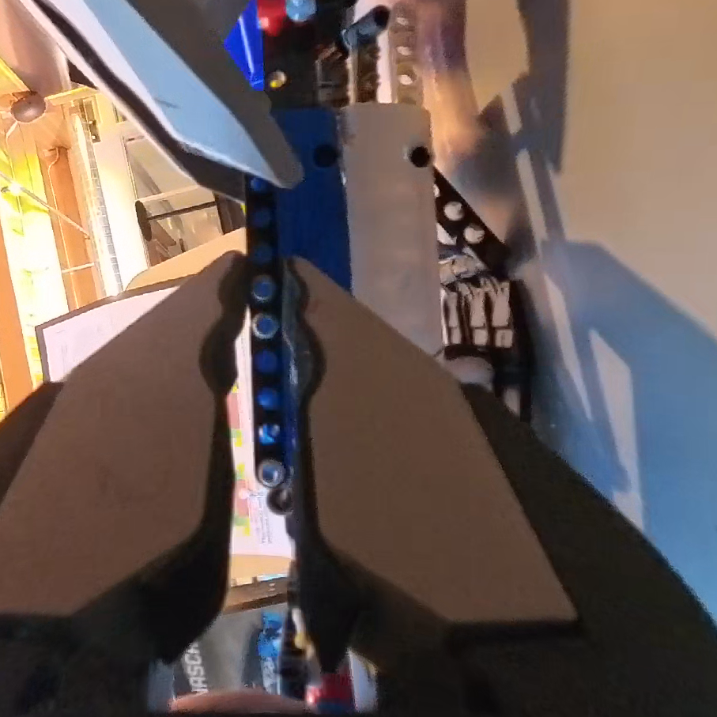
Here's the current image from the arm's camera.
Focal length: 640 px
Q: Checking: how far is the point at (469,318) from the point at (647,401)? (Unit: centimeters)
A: 6.0
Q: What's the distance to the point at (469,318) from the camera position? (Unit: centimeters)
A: 18.0
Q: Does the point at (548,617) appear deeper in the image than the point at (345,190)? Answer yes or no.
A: No
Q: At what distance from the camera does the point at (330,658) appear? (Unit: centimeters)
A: 8.7
